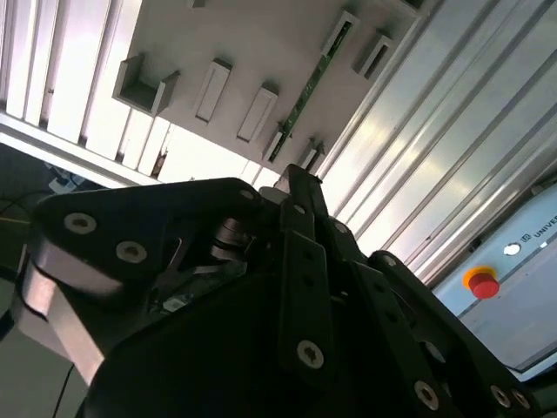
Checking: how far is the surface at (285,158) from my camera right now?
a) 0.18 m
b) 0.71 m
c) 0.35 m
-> c
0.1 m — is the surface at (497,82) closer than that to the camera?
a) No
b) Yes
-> a
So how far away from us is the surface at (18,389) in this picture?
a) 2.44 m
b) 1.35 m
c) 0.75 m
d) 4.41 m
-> b
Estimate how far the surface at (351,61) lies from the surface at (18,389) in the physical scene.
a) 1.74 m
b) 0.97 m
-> a
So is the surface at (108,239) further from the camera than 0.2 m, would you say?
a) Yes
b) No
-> b
